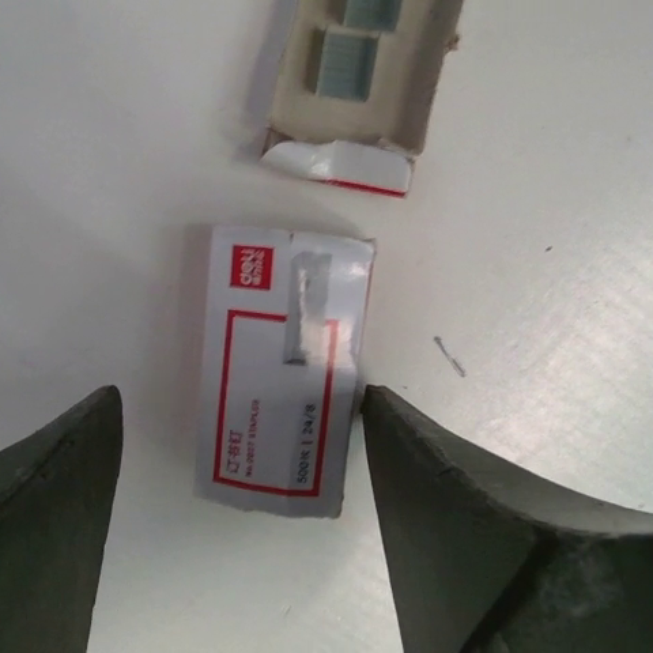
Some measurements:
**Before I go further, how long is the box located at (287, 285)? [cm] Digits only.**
6.6

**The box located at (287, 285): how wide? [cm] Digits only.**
3.7

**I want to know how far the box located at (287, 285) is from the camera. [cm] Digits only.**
13.5

